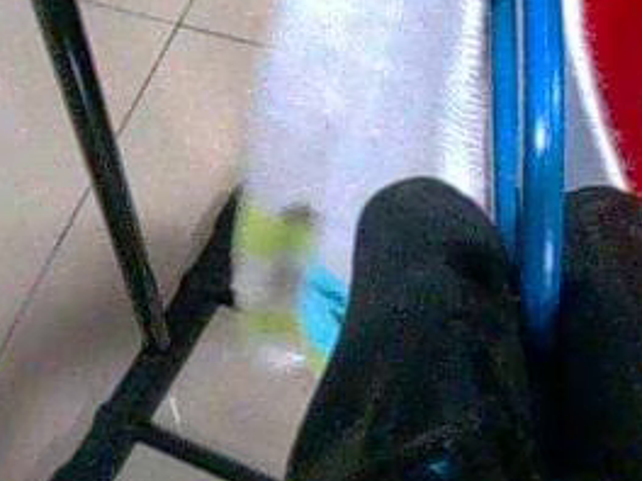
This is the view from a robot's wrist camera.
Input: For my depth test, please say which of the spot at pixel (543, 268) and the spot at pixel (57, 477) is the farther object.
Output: the spot at pixel (57, 477)
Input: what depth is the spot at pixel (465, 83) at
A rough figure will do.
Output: 11 centimetres
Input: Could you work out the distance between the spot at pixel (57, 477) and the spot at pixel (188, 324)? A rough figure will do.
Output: 15 centimetres
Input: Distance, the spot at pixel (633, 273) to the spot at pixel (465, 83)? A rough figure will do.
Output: 4 centimetres
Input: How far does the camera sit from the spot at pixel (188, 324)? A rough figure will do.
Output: 84 centimetres
